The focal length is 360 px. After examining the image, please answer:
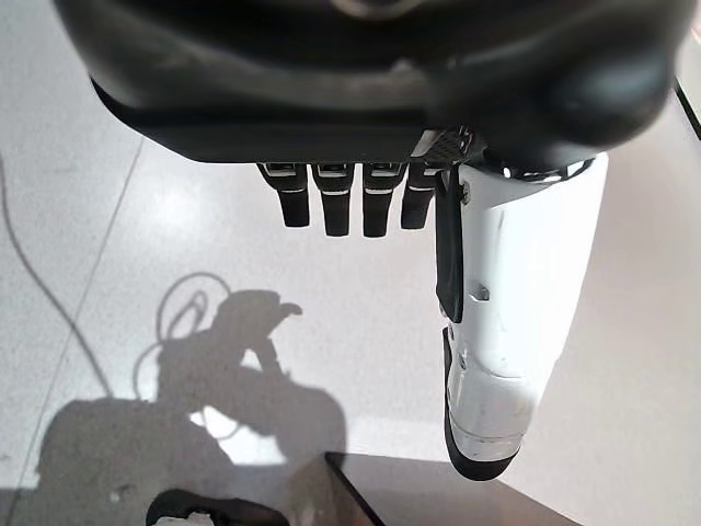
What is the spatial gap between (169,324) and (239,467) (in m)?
0.218

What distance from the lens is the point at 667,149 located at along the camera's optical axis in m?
1.143

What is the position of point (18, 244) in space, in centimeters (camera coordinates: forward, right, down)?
(47.7, -45.7, -1.9)

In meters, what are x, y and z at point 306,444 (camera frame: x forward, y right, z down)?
(0.522, -0.078, 0.269)

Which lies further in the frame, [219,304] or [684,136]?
[684,136]

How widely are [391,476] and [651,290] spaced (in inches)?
32.11

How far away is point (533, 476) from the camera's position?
63.6cm

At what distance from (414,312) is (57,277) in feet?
1.792

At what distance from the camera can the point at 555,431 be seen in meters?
0.681

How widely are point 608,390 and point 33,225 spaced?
1.061 m

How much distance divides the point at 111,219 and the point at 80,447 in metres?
0.303

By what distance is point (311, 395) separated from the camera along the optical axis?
0.549 m

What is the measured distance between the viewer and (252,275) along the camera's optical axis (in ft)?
1.899

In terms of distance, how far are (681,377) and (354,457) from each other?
33.12 inches

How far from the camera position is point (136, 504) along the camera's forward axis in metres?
0.434

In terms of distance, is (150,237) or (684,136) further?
(684,136)

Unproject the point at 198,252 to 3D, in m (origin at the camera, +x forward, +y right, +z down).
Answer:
(0.560, -0.251, -0.010)

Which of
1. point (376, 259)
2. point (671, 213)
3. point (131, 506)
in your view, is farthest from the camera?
point (671, 213)

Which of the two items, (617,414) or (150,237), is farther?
(617,414)

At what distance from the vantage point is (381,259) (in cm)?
68.0

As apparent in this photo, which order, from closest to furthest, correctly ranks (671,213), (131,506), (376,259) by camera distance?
1. (131,506)
2. (376,259)
3. (671,213)

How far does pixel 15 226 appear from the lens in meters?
0.483

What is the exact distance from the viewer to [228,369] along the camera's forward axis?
0.519 meters
